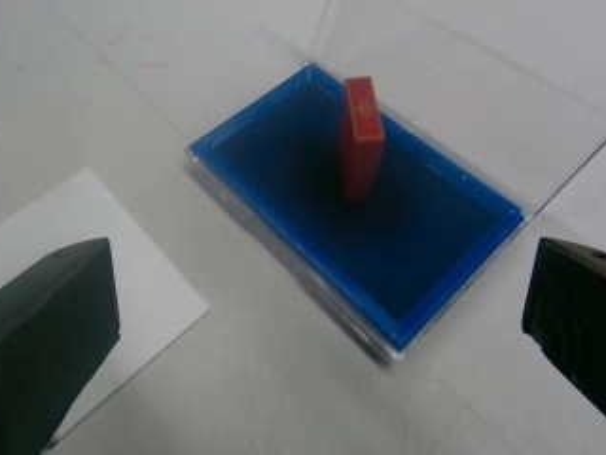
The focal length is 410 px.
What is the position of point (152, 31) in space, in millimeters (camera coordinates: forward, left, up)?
(264, 99, 129)

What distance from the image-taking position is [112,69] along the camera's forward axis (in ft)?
0.811

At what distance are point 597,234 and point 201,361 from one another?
185mm

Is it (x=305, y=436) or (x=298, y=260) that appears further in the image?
(x=298, y=260)

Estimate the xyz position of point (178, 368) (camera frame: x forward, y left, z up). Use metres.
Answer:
(0.164, 0.050, -0.057)

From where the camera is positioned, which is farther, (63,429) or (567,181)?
(567,181)

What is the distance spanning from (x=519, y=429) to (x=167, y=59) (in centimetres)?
26.1

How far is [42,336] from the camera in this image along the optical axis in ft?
0.207

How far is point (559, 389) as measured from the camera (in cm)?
16.2

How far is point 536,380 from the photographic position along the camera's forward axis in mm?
163

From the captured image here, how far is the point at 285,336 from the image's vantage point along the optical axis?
0.171 metres

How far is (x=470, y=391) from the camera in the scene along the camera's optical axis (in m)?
0.161

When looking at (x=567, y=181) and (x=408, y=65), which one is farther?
(x=408, y=65)

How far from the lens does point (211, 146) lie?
197mm

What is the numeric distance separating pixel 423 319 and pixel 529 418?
53mm

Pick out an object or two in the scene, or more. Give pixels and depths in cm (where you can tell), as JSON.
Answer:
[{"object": "small red rectangular block", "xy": [362, 139], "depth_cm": 14.6}, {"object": "blue-lined clear plastic case", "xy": [449, 272]}]

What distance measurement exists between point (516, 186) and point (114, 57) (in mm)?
243

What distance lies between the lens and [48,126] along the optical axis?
0.226 metres
